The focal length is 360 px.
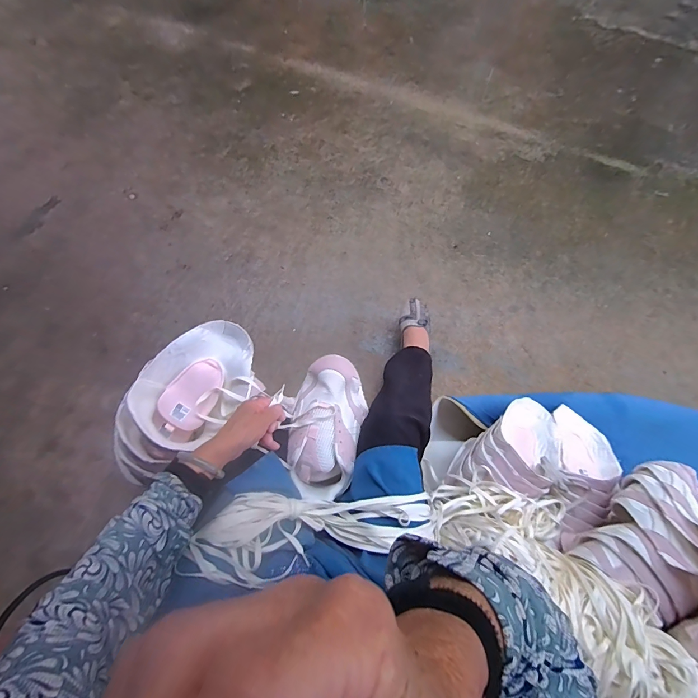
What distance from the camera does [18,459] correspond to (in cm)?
89.4

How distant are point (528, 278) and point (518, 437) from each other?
0.591 m

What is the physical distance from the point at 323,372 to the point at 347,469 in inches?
6.34

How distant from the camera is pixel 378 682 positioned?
0.305 ft

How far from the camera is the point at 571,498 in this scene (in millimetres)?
710

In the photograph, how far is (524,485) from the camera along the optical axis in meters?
0.675

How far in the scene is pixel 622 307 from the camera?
3.678 ft

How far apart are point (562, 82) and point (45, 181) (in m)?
2.225

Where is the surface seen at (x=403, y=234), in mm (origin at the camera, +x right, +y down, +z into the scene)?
(190, -393, 1233)

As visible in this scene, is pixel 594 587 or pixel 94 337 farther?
pixel 94 337

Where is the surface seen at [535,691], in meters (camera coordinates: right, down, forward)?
(0.115, 0.211, 0.221)

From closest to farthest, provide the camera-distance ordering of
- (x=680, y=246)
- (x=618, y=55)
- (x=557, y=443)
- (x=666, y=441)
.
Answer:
(x=557, y=443) → (x=666, y=441) → (x=680, y=246) → (x=618, y=55)

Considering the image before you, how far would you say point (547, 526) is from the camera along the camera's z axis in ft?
2.277

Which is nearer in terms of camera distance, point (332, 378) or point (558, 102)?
point (332, 378)

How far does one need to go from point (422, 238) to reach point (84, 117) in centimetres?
148.4

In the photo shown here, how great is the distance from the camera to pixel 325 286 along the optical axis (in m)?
1.123

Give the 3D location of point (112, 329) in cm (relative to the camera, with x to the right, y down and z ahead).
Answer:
(-70.1, -5.7, 105.8)

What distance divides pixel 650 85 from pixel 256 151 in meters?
1.868

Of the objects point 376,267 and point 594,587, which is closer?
point 594,587

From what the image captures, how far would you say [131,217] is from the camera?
1.217 metres

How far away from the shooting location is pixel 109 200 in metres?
1.245

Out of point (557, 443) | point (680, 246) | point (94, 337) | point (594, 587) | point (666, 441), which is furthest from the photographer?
point (680, 246)

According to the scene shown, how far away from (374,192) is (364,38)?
3.664 ft
